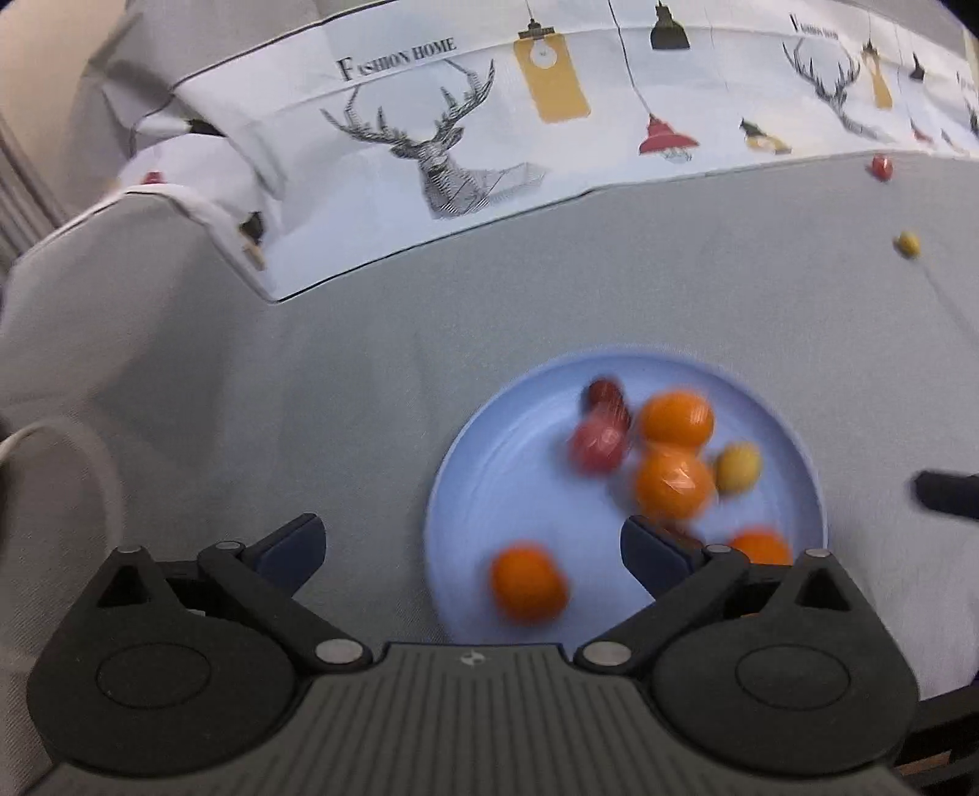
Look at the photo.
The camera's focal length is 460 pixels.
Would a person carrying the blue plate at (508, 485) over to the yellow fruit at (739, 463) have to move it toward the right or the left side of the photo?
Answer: right
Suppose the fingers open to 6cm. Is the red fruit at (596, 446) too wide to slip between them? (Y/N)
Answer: N
